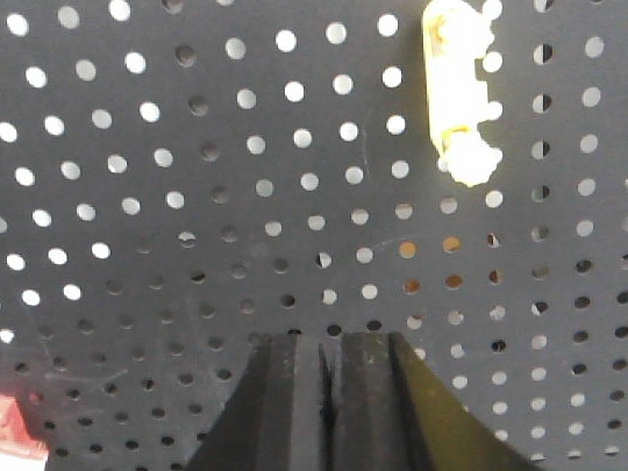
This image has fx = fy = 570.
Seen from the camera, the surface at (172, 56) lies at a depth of 18 cm.
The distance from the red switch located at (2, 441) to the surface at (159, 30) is 18 cm.
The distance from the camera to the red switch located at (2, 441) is 24 cm.
